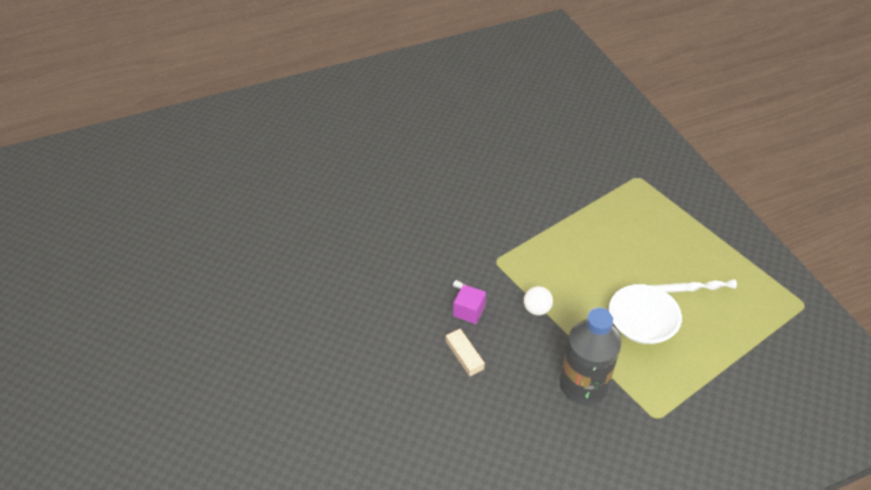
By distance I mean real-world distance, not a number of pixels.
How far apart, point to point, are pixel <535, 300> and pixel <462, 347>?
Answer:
122 millimetres
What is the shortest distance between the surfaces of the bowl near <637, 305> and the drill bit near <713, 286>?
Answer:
16 millimetres
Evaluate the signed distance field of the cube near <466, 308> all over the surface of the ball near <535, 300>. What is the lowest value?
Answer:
54 millimetres
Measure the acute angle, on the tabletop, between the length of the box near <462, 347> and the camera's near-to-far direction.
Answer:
28°
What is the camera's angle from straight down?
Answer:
41°
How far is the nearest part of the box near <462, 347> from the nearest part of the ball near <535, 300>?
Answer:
97 millimetres
